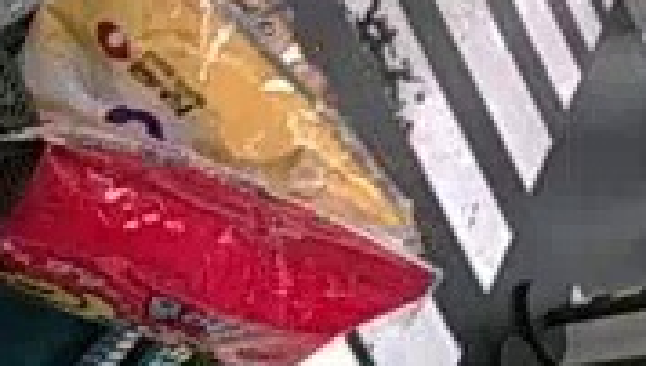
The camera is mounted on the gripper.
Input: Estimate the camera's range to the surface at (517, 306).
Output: about 2.9 metres
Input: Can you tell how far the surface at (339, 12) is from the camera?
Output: about 2.5 metres
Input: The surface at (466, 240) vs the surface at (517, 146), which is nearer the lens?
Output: the surface at (466, 240)
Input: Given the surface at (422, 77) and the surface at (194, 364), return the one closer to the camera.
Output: the surface at (194, 364)
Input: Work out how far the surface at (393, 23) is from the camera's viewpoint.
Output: about 2.7 metres
